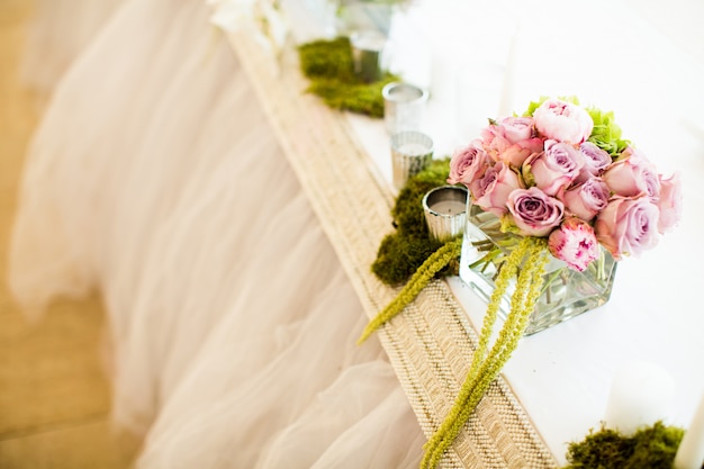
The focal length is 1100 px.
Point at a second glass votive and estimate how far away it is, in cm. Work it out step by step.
Location: (409, 155)
Endpoints: (396, 188), (420, 132)
Span in pixels = √((420 - 396)² + (188 - 132)²) = 61 px
Real span ≈ 7.2 cm
Depth = focal length · real span / span in pixels = 1100 · 7.2 / 61 = 129.8 cm
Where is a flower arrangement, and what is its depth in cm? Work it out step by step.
Location: (569, 182)
Endpoints: (463, 149), (677, 218)
Span in pixels = √((677 - 463)² + (218 - 149)²) = 225 px
Real span ≈ 20.5 cm
Depth = focal length · real span / span in pixels = 1100 · 20.5 / 225 = 100.2 cm
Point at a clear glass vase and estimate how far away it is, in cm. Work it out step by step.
Location: (556, 277)
Endpoints: (462, 245), (603, 304)
Span in pixels = √((603 - 462)² + (304 - 245)²) = 153 px
Real span ≈ 15.6 cm
Depth = focal length · real span / span in pixels = 1100 · 15.6 / 153 = 112.2 cm
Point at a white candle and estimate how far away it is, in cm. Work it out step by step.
Location: (639, 397)
Endpoints: (612, 427), (662, 368)
Span in pixels = √((662 - 612)² + (427 - 368)²) = 77 px
Real span ≈ 6.9 cm
Depth = focal length · real span / span in pixels = 1100 · 6.9 / 77 = 98.6 cm
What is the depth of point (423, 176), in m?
1.273
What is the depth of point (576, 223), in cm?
99.8
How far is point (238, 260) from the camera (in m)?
1.596
